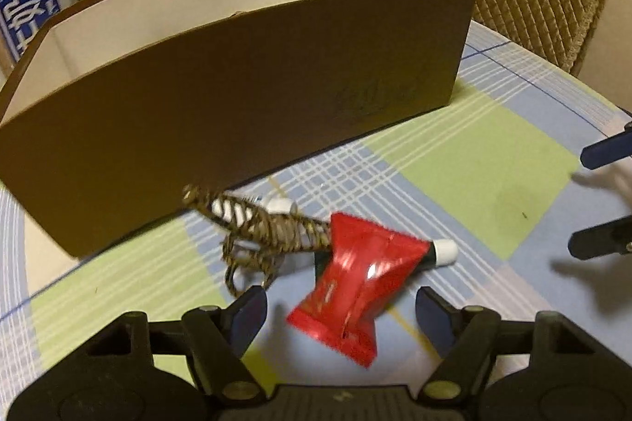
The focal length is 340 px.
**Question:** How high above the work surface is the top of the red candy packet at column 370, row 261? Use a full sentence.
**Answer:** Measured up from the work surface, the highest point of the red candy packet at column 370, row 261 is at 0.044 m.

